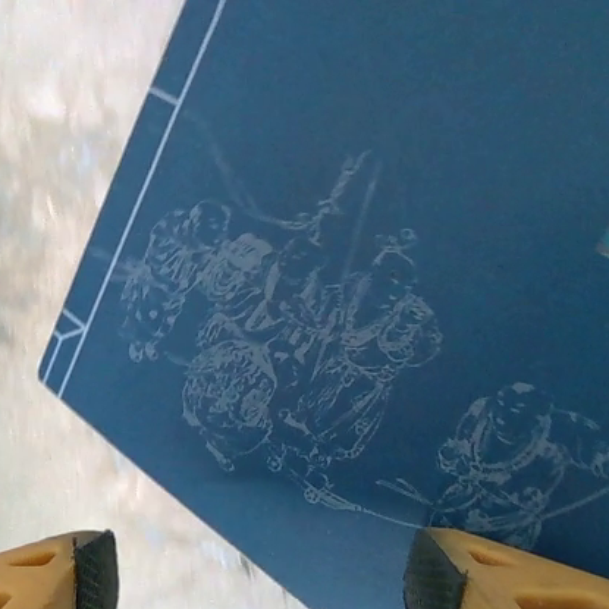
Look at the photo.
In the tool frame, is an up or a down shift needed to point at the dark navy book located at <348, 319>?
Up
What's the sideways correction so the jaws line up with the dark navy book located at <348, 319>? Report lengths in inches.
Right by 0.5 in
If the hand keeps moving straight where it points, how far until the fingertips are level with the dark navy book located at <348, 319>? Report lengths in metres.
Approximately 0.022 m
